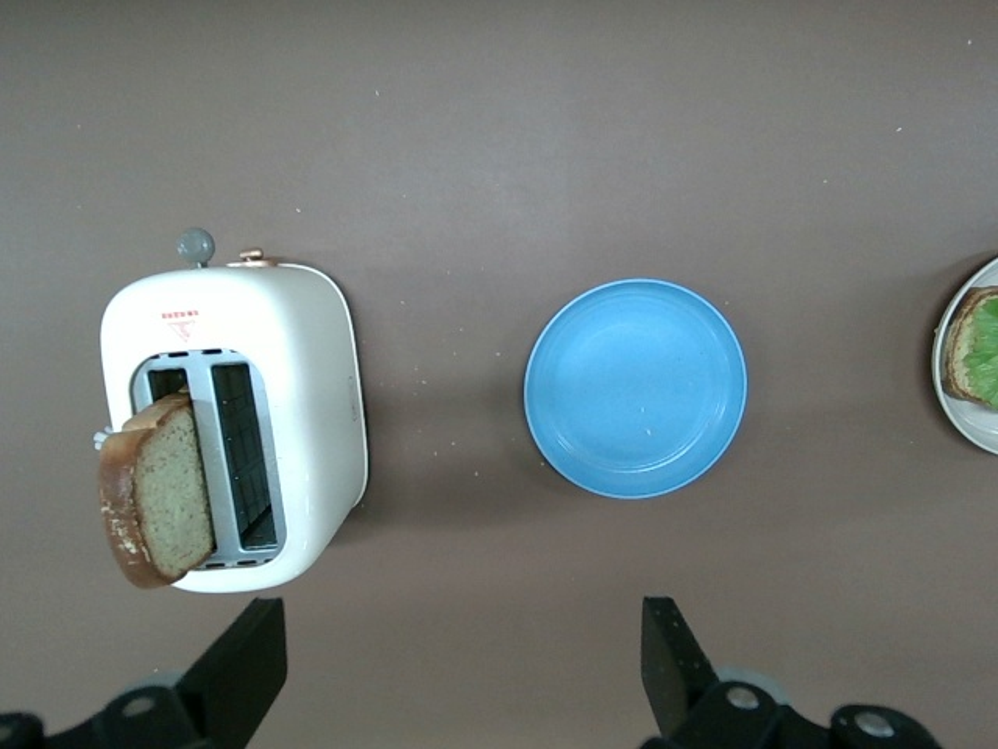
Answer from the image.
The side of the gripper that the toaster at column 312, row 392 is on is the left.
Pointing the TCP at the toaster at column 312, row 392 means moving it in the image up.
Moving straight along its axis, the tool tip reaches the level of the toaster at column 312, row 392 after 260 millimetres.
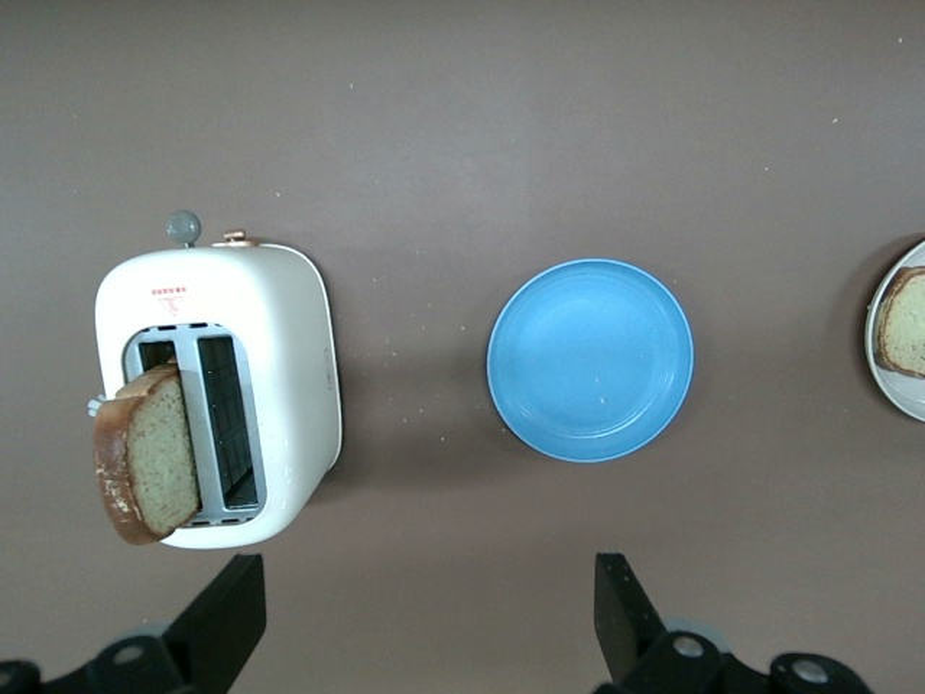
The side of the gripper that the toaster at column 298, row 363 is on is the left.
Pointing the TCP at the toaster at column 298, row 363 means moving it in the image up.
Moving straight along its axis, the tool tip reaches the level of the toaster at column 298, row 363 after 274 millimetres.
